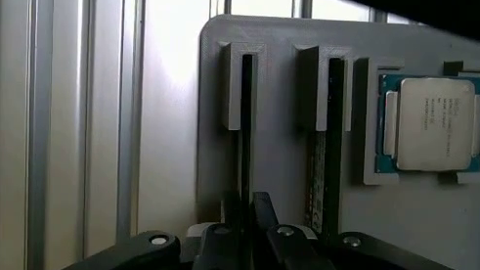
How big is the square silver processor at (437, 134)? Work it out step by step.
Physical size ~ 4.2 cm
Opposite edges: (437, 78), (437, 170)
Apparent size = 170 - 78 = 92 px
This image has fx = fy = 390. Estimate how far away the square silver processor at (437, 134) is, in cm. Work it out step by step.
Depth = focal length * physical size / apparent size = 390 * 4.2 / 92 = 17.8 cm
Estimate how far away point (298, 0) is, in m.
0.185
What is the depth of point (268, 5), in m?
0.182
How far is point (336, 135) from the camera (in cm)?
15.5
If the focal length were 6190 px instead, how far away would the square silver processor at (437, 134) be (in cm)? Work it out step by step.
Depth = focal length * physical size / apparent size = 6190 * 4.2 / 92 = 282.6 cm
